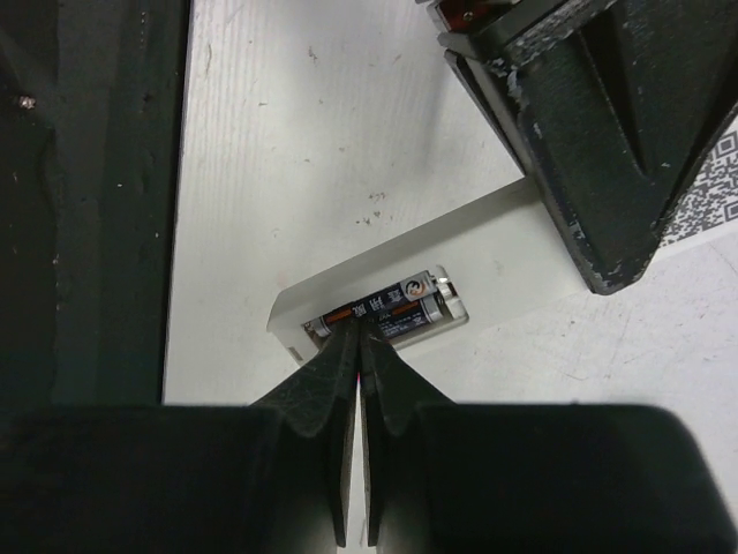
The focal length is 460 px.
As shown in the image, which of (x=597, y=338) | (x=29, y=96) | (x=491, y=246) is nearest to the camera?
(x=491, y=246)

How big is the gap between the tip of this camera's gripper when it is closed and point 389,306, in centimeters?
1.4

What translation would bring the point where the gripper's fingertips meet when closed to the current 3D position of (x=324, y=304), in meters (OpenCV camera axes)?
(-0.011, -0.009, 0.006)

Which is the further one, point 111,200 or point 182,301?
point 182,301

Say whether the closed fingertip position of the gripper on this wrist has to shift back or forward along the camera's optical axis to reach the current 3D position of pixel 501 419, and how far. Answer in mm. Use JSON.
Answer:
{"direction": "back", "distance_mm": 116}

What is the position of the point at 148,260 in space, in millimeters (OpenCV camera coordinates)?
(-134, -9, 278)

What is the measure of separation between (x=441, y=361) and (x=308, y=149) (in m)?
0.168

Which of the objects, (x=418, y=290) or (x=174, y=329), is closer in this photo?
(x=418, y=290)

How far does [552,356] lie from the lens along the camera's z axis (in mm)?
327

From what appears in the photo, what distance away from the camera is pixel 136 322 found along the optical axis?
0.945 feet

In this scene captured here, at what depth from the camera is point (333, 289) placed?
15.3cm

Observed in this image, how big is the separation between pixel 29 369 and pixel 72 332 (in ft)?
0.127

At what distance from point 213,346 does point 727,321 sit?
1.215ft

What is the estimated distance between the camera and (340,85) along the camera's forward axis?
10.27 inches

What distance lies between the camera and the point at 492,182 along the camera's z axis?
0.937 feet

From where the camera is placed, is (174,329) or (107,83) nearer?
(107,83)

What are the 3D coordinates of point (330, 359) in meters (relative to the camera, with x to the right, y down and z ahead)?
(-0.008, 0.020, 0.107)

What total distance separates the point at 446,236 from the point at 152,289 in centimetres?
21.2

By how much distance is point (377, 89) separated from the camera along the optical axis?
0.263m

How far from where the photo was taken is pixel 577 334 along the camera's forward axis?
12.73 inches

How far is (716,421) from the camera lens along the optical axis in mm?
360

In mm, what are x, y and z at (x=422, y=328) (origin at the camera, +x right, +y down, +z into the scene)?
(20, 18, 159)

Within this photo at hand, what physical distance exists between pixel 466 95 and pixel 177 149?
173 millimetres

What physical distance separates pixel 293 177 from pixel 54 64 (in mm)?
139

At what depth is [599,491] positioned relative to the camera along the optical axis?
3.0cm

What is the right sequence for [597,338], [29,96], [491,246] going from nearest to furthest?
[491,246]
[29,96]
[597,338]

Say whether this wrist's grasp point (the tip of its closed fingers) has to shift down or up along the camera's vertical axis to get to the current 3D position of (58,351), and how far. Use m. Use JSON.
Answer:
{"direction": "down", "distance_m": 0.030}
